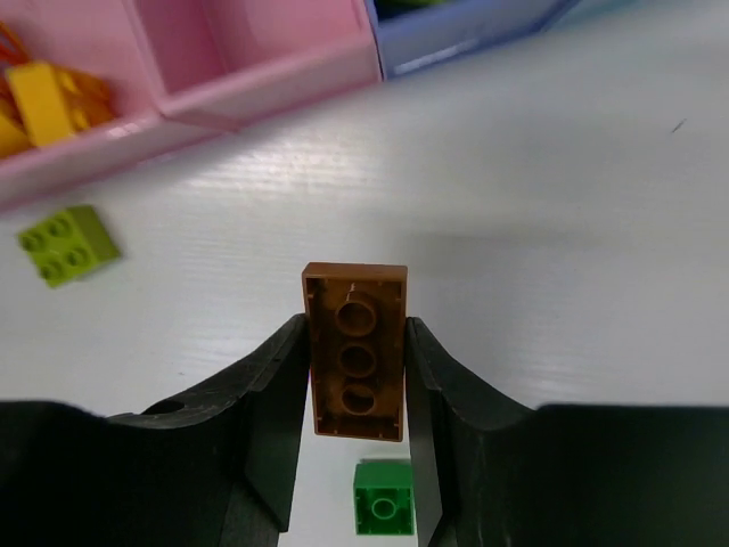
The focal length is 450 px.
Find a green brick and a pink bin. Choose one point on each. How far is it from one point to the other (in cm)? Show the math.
Green brick: pixel (66, 245), depth ≈ 21.7 cm
Pink bin: pixel (229, 63), depth ≈ 20.9 cm
Gap across the image ≈ 11.9 cm
Depth gap = 21.7 - 20.9 = 0.8 cm
Distance = √(gap across the image² + depth gap²) = √(11.9² + 0.8²) = 11.9 cm
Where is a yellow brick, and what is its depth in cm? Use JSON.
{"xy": [62, 101], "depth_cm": 18.6}
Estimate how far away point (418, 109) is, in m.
0.211
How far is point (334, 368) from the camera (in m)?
0.146
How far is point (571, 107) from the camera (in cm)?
20.7
